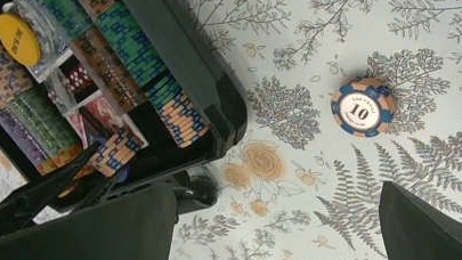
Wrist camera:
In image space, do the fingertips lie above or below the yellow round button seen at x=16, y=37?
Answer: In the image, the fingertips are below the yellow round button seen at x=16, y=37.
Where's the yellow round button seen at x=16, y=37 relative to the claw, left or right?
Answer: Left, I think.
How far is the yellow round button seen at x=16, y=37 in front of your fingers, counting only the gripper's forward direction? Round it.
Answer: About 24 centimeters, forward only.
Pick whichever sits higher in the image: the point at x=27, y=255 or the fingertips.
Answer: In the image, the fingertips appear higher than the point at x=27, y=255.
